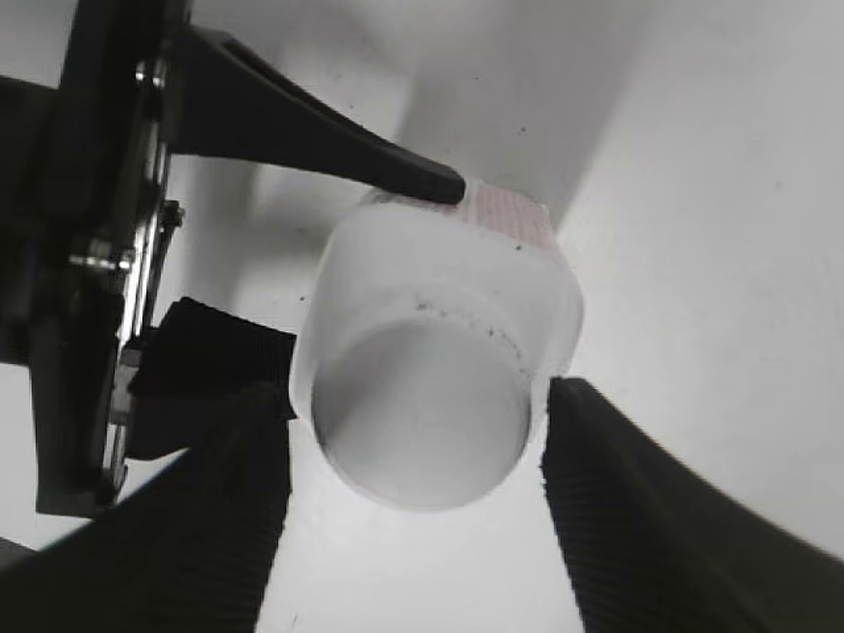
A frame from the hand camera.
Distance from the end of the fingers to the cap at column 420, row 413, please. The gap is 1.3cm.
